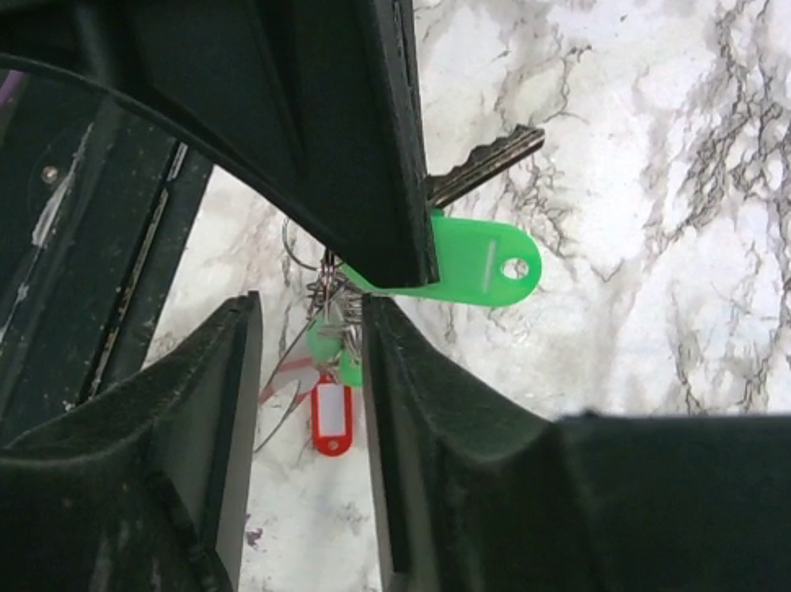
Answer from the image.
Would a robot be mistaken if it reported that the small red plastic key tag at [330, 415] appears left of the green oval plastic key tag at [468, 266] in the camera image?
no
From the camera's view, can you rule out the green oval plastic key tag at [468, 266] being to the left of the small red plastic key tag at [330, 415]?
yes
